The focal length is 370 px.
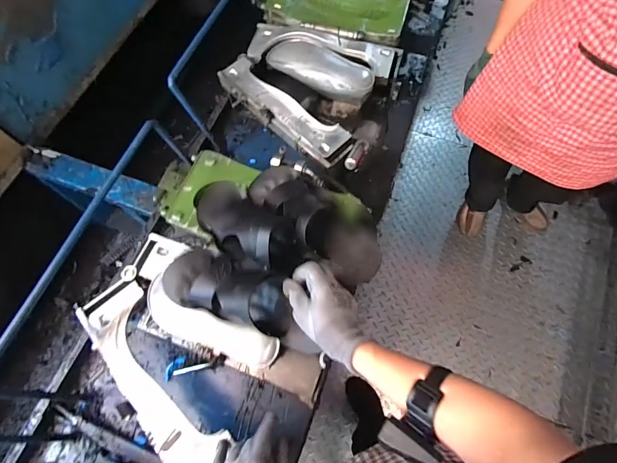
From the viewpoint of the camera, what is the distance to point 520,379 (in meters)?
1.352

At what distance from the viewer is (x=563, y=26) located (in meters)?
0.749

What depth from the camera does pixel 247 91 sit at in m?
0.849

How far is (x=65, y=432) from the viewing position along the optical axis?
0.772m

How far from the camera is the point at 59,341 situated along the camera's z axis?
58.99 inches

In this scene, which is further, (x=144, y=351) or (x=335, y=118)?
(x=335, y=118)

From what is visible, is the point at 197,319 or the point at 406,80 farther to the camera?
the point at 406,80

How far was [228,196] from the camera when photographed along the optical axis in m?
0.742

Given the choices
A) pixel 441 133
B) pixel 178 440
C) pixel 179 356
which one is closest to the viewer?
pixel 178 440

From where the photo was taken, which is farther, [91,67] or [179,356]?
[91,67]

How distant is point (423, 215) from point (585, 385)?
844 mm

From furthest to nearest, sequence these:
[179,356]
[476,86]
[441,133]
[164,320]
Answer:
[441,133]
[476,86]
[179,356]
[164,320]

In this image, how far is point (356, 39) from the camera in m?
0.895

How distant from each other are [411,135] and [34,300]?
158.3 cm

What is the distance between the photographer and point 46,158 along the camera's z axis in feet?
3.583

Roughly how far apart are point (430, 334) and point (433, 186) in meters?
0.655

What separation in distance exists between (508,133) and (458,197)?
637 mm

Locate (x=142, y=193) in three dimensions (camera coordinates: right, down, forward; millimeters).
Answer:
(-468, -111, 1070)

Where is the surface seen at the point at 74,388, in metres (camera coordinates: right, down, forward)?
(-0.475, 0.318, 0.794)

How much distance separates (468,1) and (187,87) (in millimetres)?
1727

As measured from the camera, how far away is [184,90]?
6.822ft

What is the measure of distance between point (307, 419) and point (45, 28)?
1193 mm

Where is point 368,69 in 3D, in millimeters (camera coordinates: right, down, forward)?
(143, -387, 866)
